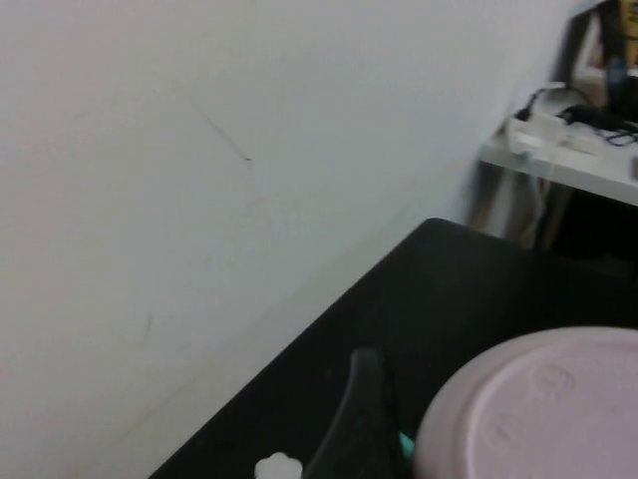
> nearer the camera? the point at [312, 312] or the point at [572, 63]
the point at [312, 312]
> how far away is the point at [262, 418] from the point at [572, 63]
1045 mm
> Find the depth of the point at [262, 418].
591 mm
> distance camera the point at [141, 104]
367 mm
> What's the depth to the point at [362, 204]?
695 mm
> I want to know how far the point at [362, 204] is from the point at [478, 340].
212 mm
